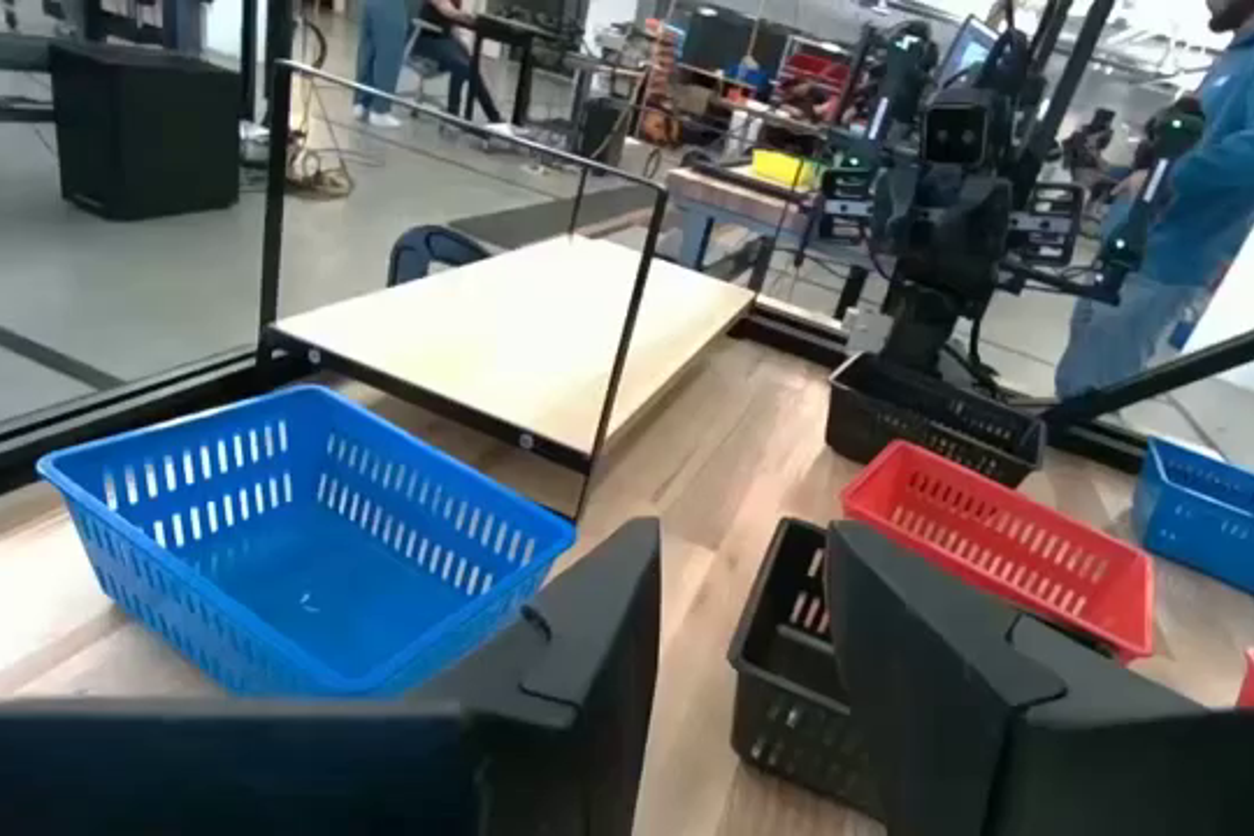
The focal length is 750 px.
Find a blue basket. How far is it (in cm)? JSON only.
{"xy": [303, 544], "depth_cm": 32.8}
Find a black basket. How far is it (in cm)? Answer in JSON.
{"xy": [793, 734], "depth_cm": 27.4}
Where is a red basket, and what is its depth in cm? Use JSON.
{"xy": [1004, 542], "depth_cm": 43.8}
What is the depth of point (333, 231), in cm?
291.6
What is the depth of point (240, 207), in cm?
347.7
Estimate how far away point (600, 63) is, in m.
3.467
